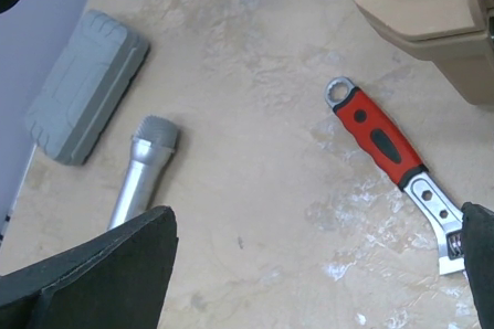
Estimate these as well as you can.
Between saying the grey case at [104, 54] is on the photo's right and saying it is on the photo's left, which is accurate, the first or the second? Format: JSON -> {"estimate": "the second"}
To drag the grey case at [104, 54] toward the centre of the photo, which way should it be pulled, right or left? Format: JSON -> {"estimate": "right"}
